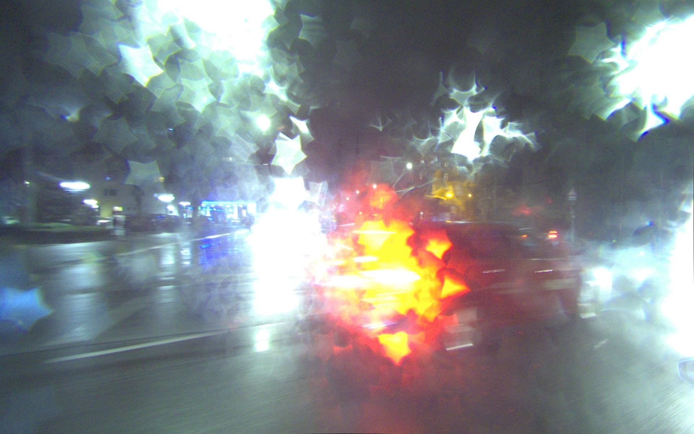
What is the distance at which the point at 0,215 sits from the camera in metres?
23.7

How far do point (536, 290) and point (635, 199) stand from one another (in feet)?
144

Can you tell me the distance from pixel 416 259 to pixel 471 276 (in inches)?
29.8

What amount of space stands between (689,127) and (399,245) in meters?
62.4

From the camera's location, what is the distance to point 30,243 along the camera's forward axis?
18650mm

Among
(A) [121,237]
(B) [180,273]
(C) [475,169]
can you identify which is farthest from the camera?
(C) [475,169]

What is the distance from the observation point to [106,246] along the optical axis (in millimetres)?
18069

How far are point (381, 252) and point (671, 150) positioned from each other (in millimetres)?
61186

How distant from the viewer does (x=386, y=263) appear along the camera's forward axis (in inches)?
143

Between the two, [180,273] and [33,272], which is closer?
[180,273]

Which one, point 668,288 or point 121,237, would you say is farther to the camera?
point 121,237

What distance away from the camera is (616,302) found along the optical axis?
6.41 m

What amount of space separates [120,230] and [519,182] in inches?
1982

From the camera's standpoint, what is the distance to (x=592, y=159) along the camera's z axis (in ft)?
97.7

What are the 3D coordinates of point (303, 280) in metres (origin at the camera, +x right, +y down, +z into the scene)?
(-1.15, 1.43, 8.78)

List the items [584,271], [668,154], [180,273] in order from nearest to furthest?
[584,271], [180,273], [668,154]

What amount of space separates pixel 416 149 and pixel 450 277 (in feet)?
89.1

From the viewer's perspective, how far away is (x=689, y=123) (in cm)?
4700

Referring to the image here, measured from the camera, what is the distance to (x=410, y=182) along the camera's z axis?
6098 millimetres

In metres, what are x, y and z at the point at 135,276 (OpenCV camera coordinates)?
(-5.76, 1.46, 9.56)

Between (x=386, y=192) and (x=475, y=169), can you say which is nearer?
(x=386, y=192)

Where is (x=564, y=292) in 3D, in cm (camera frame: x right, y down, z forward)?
(306, 99, 508)

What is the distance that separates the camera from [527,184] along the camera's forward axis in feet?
171
